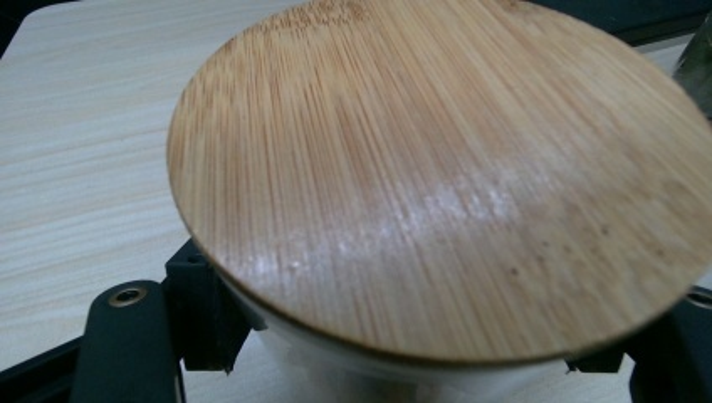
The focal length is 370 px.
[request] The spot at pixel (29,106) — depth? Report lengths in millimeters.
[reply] Depth: 233 millimeters.
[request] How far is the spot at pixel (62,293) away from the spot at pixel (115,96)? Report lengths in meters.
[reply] About 0.144 meters apart.
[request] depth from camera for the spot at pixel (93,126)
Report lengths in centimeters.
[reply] Estimated at 21.8 centimeters.
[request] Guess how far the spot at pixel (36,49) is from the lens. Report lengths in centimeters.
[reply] Around 28.1 centimeters.
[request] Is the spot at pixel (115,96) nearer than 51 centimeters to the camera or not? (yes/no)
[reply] yes
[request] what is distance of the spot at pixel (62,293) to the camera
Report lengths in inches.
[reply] It's roughly 5.9 inches from the lens.
